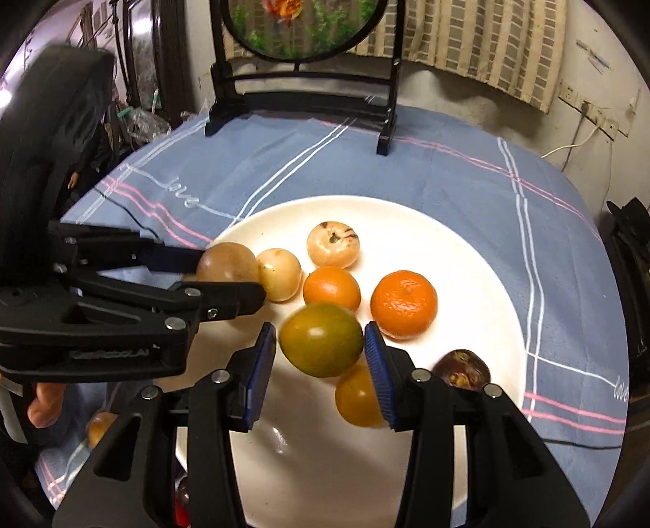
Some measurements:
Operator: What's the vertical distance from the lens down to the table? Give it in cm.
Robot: 16.8
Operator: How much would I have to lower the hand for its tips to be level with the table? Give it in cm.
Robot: 4.2
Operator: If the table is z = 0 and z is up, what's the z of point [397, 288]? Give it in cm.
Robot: 3.7
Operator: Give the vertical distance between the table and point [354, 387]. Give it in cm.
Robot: 3.1
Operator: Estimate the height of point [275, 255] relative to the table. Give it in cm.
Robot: 3.6
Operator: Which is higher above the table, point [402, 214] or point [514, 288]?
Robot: point [402, 214]
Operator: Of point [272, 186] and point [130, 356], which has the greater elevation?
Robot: point [130, 356]
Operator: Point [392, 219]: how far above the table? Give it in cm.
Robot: 2.1
